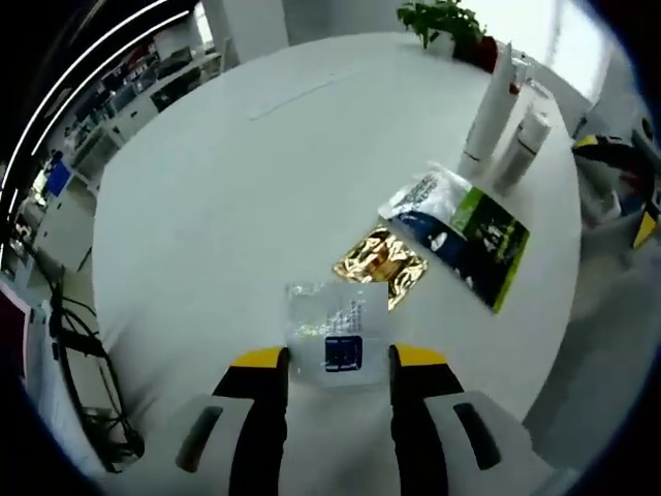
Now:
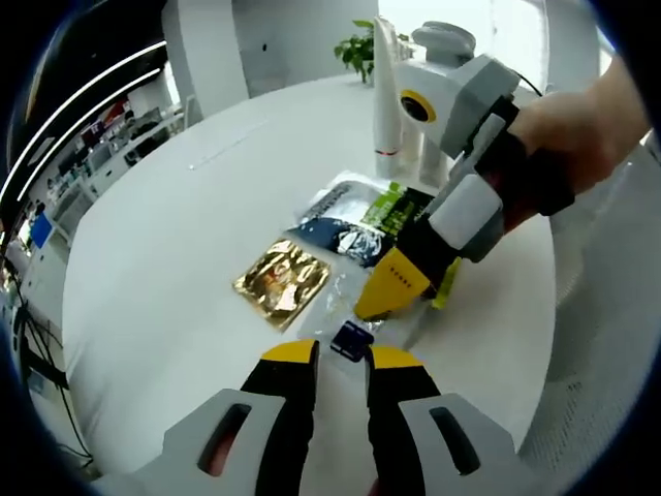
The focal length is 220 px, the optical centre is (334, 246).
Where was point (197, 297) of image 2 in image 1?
[293, 276]
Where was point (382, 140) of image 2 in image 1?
[475, 144]
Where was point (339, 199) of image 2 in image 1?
[430, 194]
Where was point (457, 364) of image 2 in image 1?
[499, 355]
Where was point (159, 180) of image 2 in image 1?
[208, 128]
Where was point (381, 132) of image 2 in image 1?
[478, 138]
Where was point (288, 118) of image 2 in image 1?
[354, 77]
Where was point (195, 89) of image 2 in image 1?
[231, 30]
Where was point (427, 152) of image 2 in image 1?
[508, 169]
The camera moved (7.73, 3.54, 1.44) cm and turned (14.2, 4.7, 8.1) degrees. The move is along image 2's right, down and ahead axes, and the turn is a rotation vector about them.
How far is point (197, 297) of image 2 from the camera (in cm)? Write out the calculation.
In image 1: (293, 276)
Lens distortion: too large to triangulate
Estimated depth: about 16.6 cm
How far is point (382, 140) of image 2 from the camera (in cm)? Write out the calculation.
In image 1: (475, 144)
Lens distortion: too large to triangulate
Estimated depth: about 21.9 cm
